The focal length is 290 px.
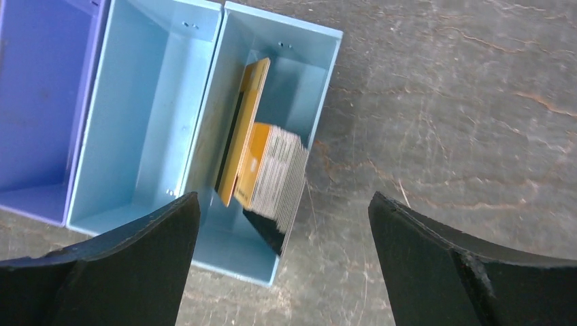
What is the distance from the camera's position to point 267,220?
18.7 cm

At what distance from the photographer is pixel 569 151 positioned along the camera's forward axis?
0.238 metres

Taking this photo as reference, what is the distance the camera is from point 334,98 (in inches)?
9.94

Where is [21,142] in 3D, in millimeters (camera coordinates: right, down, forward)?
(-197, -16, 216)

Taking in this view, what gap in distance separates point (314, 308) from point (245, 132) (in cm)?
17.2

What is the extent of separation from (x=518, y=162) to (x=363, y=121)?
0.434ft

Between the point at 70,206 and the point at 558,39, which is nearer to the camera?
the point at 70,206

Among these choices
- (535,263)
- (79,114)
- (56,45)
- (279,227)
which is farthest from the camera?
(79,114)

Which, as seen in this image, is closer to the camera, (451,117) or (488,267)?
(488,267)

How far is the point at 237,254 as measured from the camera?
222mm

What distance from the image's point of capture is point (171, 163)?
0.860 feet

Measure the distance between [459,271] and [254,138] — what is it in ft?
0.476

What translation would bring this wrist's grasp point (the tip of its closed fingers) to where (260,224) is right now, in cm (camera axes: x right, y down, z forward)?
(-1.5, 2.2, 4.1)

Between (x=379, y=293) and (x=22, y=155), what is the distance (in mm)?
308

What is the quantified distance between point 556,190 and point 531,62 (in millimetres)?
108

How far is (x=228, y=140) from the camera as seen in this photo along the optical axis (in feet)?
0.797

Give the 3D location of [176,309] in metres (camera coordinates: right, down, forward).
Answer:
(-0.044, 0.059, 0.118)

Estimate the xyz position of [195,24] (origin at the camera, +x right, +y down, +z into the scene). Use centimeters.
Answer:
(-6.8, -10.4, 21.8)

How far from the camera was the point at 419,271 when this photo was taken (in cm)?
9.3

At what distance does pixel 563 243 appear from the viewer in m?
0.243

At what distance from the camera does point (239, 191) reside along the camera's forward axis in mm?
199

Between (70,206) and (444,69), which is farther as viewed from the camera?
(444,69)

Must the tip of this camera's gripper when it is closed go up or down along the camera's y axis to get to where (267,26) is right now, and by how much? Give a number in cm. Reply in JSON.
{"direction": "up", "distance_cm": 10.7}

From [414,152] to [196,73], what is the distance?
200mm

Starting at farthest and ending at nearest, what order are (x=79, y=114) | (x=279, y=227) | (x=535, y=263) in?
(x=79, y=114) > (x=279, y=227) > (x=535, y=263)

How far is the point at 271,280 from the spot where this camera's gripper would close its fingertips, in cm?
7.5

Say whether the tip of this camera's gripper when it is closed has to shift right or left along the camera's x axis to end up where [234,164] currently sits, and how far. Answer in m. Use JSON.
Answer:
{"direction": "left", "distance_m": 0.036}
